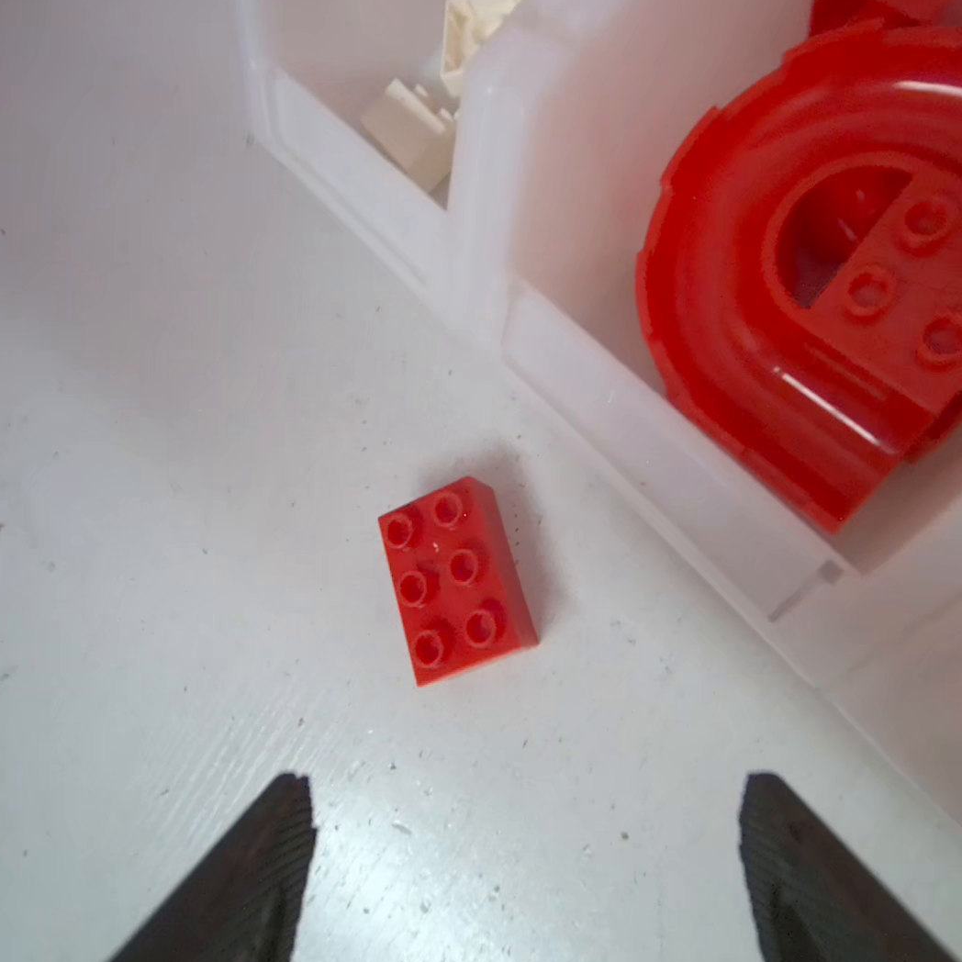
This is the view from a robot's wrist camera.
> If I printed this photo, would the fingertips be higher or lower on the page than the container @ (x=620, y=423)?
lower
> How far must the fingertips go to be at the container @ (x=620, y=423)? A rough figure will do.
~8 centimeters
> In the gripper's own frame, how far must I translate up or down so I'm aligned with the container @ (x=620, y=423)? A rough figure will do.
3 centimeters up
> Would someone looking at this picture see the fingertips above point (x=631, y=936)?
yes
